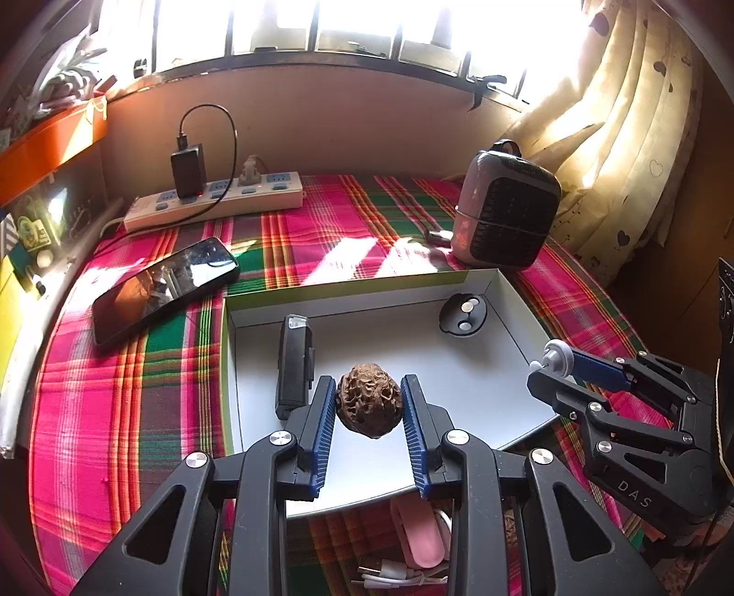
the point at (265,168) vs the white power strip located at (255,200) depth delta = 0.07 m.
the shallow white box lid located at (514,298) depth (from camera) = 0.23 m.
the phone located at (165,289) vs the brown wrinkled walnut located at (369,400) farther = The phone.
